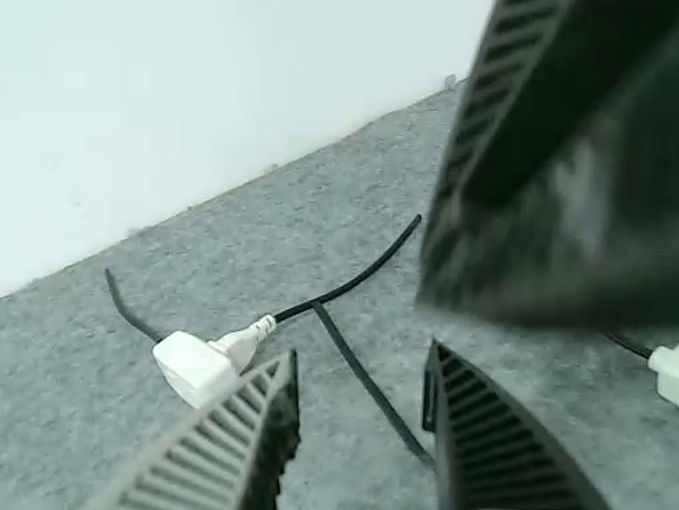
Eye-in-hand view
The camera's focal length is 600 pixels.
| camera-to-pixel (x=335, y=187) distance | 457mm. |
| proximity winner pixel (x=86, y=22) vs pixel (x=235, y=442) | Pixel (x=235, y=442). |
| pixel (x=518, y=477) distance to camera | 83mm. |
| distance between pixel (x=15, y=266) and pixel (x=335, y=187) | 233mm. |
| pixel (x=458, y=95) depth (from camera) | 541mm. |
